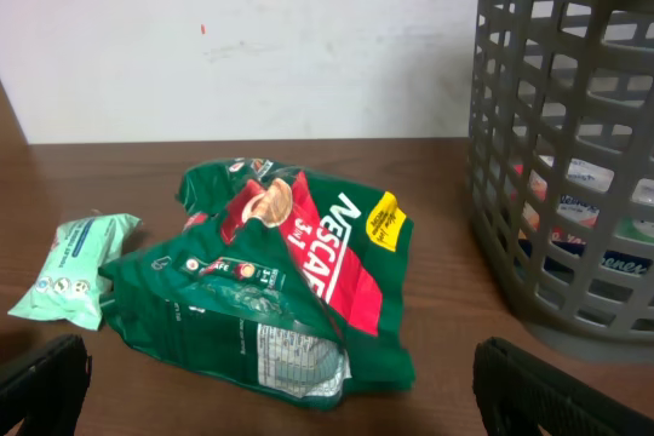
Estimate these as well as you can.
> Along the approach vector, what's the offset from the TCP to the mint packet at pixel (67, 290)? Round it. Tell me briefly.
8 inches along the approach axis.
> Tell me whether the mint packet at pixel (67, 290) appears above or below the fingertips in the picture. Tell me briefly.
The mint packet at pixel (67, 290) appears above the fingertips in the picture.
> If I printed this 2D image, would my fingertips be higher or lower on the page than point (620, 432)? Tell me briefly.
In the 2D image, the fingertips appear higher than point (620, 432).
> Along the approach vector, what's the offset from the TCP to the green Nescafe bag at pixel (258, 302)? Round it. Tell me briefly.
5 inches along the approach axis.
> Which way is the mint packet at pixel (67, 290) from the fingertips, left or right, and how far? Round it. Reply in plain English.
Roughly 7 inches to the left for the mint packet at pixel (67, 290).
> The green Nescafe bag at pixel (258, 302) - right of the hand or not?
No
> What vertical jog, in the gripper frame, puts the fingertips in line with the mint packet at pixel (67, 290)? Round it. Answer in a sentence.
In the end effector's frame, the vertical correction needed to align with the mint packet at pixel (67, 290) is 5 inches down.
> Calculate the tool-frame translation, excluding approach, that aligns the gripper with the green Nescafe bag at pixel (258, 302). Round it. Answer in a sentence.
The sideways and vertical offset from the gripper's axis to the green Nescafe bag at pixel (258, 302) is 1 inch to the left and 3 inches down.
